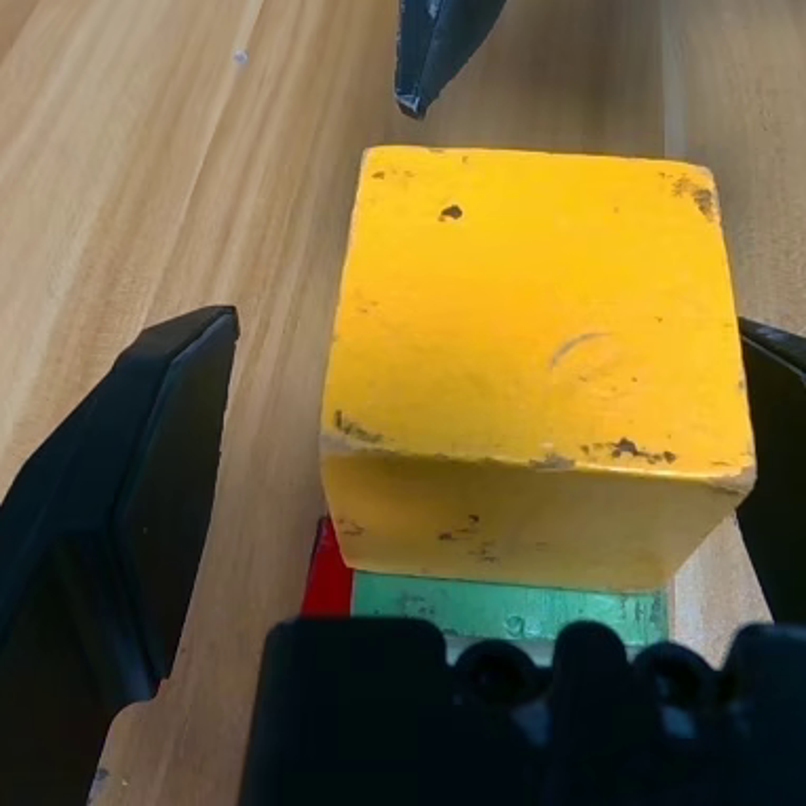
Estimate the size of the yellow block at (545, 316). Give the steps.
True size ≈ 5.2 cm
Edges: (530, 583), (554, 157)
Apparent size = √((554 − 530)² + (583 − 157)²) = 427 px
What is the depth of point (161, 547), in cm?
9.0
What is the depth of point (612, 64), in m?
0.276
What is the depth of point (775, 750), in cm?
5.4
